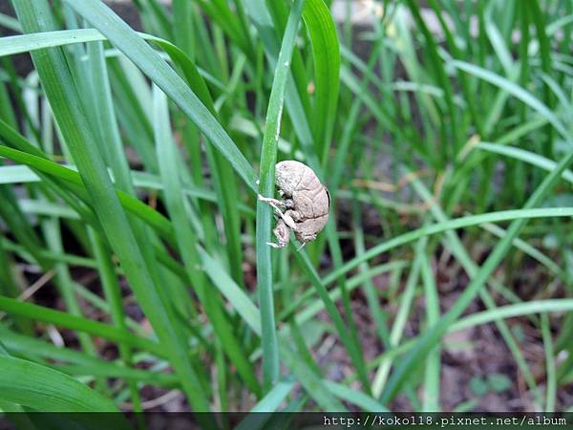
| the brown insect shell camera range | 190mm |
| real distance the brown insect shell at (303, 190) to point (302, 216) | 7mm |
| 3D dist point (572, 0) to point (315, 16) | 130mm |
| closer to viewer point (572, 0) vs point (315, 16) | point (315, 16) |
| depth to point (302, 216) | 192mm |
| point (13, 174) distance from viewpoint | 194mm |
